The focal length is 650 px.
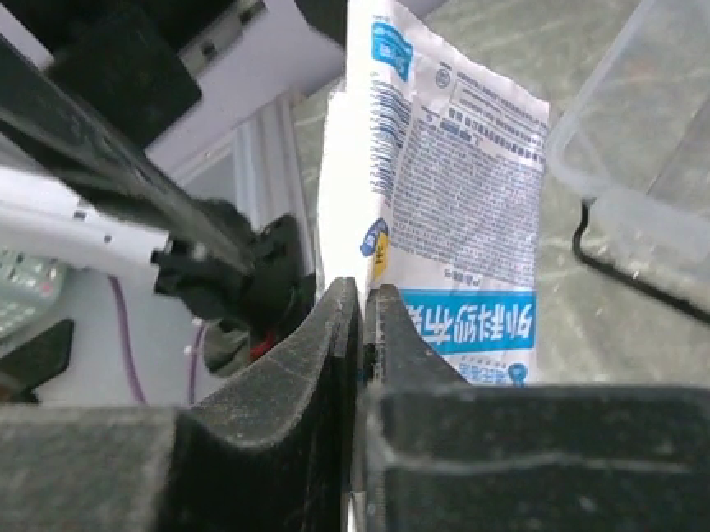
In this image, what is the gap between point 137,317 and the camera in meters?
0.771

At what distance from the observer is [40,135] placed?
0.611 ft

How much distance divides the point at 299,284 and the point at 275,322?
0.151 feet

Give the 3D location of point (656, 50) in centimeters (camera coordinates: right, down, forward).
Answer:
(20.4, -14.5, 41.3)

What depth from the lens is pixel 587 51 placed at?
0.546m

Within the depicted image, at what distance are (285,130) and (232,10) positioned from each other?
517 mm

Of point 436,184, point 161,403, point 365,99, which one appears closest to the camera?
point 365,99

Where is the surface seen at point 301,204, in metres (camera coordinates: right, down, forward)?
(-0.056, -0.066, 0.686)

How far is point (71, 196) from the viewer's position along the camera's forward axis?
1.637 ft

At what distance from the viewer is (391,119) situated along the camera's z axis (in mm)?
152

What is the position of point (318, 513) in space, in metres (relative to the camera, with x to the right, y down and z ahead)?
(-0.003, 0.024, 0.065)

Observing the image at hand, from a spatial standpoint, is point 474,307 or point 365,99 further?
point 474,307

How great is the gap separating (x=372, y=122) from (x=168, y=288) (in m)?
0.409

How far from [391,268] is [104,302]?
2.427ft

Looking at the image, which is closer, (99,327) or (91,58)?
(91,58)

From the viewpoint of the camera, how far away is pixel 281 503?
0.053 m

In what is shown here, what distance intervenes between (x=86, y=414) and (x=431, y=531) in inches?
0.72

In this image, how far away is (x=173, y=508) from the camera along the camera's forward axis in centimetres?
3.5

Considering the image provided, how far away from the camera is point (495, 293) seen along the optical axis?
19.0 centimetres

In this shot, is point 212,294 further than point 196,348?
No

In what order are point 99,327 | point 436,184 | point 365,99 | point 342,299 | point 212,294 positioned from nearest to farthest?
point 342,299
point 365,99
point 436,184
point 212,294
point 99,327

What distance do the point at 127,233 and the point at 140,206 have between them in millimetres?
310

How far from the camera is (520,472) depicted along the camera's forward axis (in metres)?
0.032
